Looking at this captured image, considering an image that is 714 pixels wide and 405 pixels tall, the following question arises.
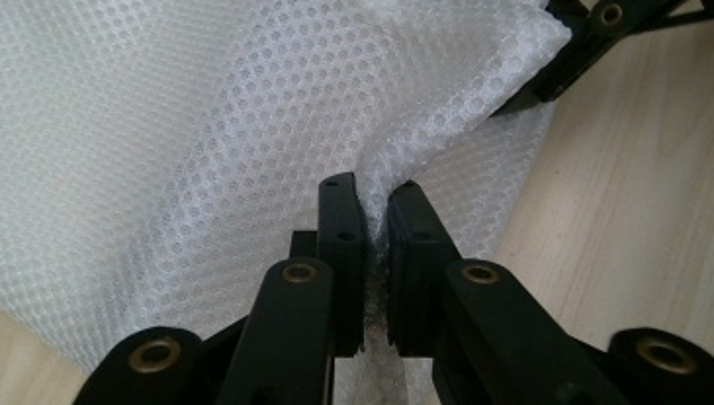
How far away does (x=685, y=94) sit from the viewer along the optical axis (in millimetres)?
166

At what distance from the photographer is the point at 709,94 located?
166mm

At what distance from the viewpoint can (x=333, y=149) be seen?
5.38 inches

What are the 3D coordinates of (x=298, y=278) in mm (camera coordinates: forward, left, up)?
(73, 10, -13)

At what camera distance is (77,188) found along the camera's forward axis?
15.2 centimetres

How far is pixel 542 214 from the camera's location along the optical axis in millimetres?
151

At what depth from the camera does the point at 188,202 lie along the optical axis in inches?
5.36

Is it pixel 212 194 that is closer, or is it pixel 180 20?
pixel 212 194

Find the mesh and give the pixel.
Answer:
(216, 122)

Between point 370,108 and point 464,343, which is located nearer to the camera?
point 464,343

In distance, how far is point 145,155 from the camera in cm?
15.3

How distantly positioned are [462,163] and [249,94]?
0.076 m

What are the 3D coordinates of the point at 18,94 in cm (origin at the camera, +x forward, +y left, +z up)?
(16.2, 13.5, 4.3)

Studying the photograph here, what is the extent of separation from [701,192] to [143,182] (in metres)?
0.197

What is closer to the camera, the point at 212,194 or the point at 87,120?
the point at 212,194

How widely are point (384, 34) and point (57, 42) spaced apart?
0.135 meters

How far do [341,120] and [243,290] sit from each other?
6.2 centimetres

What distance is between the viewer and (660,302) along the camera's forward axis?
0.467ft
